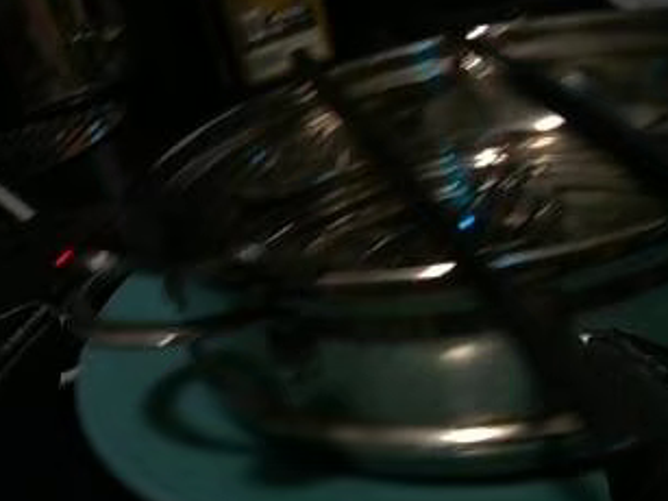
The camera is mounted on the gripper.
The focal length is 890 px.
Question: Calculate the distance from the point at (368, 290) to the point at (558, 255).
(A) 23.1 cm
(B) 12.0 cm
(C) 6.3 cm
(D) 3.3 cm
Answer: D

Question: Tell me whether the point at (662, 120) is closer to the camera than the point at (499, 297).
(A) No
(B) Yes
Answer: A

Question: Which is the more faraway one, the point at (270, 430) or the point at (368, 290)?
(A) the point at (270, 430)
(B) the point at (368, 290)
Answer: A

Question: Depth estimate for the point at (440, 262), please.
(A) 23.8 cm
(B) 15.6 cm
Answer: B

